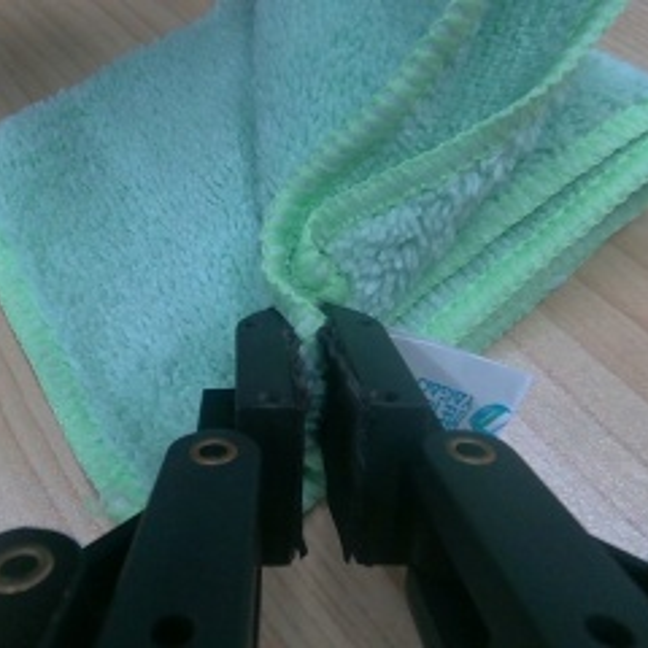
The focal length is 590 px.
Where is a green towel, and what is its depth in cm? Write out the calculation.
Position in the image: (382, 155)
Endpoints: (19, 339), (596, 51)
Size in the image = sqrt((596 - 19)**2 + (339 - 51)**2) = 645 px
Physical size ~ 12.3 cm
Depth = focal length * physical size / size in the image = 590 * 12.3 / 645 = 11.3 cm
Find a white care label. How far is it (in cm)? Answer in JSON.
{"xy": [473, 387], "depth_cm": 9.2}
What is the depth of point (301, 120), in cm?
12.1
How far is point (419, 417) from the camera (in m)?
0.07
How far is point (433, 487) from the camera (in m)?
0.07
